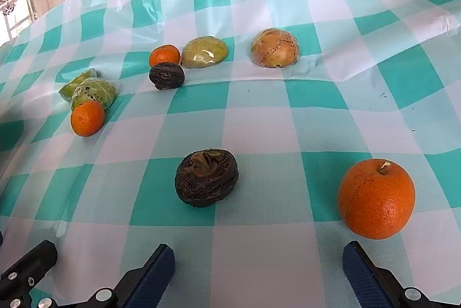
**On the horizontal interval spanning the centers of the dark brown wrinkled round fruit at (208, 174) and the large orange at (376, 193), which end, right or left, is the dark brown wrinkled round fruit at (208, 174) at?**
Left.

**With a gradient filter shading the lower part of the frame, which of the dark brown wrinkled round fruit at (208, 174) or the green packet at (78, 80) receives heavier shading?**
The dark brown wrinkled round fruit.

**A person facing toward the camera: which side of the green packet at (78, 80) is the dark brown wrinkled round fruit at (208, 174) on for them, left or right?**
Left.

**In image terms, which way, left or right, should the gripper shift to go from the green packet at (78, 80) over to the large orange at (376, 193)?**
Right.

